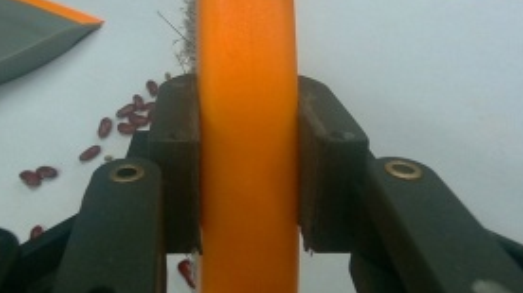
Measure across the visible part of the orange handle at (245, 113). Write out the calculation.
Actual size: about 1.8 cm
Edge pixels: (202, 113), (296, 113)
Apparent size = 296 - 202 = 94 px
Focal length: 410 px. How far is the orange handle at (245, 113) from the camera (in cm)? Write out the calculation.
Depth = focal length * actual size / apparent size = 410 * 1.8 / 94 = 7.9 cm
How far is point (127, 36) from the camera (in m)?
0.347
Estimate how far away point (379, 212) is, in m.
0.066
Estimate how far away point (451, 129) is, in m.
0.242
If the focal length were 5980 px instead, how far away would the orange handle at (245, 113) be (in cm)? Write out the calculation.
Depth = focal length * actual size / apparent size = 5980 * 1.8 / 94 = 114.5 cm
